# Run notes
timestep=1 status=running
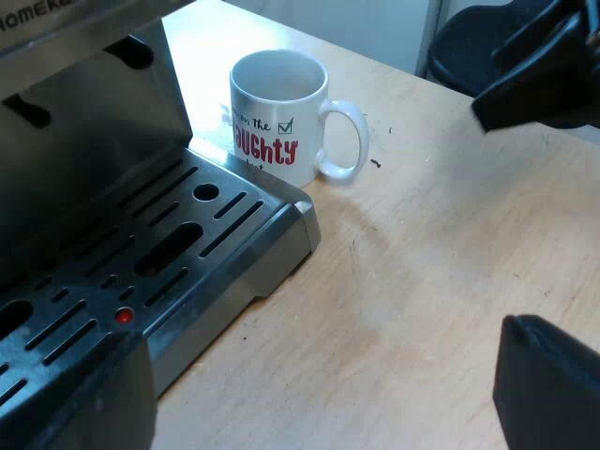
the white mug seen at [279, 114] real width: 10.7 cm
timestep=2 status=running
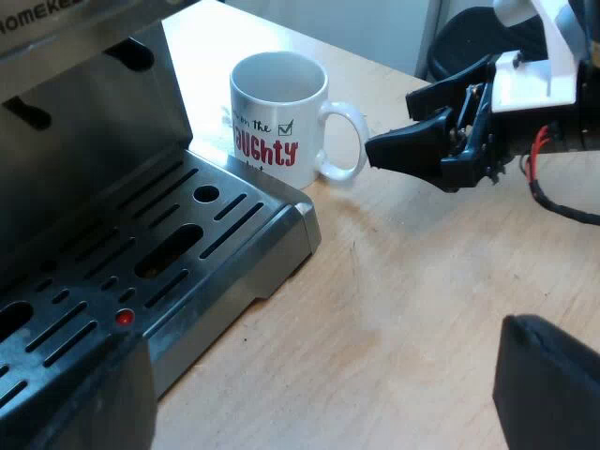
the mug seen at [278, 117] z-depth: 44.1 cm
